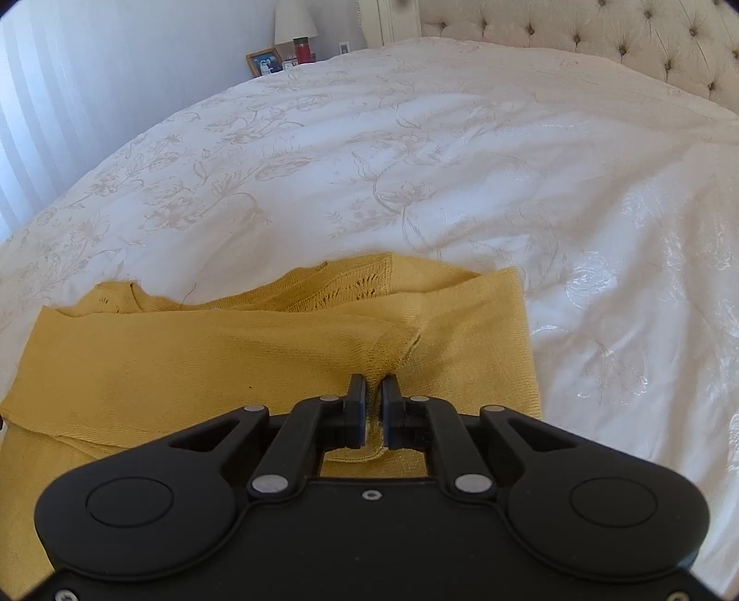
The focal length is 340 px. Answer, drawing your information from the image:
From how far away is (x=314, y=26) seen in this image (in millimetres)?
1194

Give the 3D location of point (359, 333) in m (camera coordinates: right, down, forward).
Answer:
(-0.007, 0.015, 0.166)

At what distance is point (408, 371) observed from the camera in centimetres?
17.4

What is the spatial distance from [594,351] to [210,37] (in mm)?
1756

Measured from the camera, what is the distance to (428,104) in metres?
0.432

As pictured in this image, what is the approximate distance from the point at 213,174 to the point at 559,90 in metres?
0.593

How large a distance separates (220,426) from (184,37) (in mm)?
1681

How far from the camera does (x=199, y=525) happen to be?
0.137ft

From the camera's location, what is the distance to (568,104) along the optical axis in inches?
16.32

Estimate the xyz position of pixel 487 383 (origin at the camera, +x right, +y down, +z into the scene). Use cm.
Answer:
(6.0, 4.2, 17.0)

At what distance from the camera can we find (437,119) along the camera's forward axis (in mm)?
402

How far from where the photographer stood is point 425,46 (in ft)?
2.453

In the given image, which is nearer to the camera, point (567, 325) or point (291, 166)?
point (567, 325)

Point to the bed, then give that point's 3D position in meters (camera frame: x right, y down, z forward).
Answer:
[416,162], at (0.046, -0.150, 0.346)

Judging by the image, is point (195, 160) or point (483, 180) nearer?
point (483, 180)

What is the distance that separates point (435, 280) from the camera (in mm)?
228

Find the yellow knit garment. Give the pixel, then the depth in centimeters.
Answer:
(194, 365), 19.2 centimeters

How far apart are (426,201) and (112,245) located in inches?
14.54

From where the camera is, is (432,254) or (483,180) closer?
(432,254)
